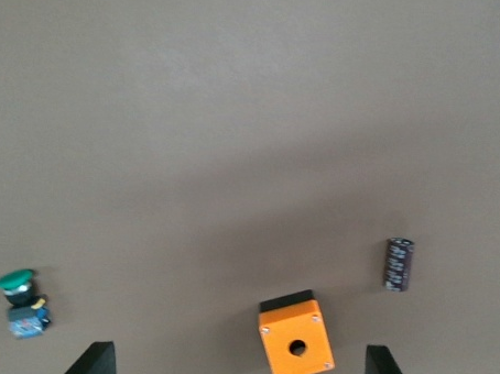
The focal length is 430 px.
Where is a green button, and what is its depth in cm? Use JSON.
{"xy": [9, 282], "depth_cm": 49.8}
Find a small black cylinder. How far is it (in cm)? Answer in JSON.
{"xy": [400, 249], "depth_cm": 51.9}
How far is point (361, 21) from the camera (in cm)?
47.9
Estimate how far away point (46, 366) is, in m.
0.558
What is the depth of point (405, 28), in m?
0.484
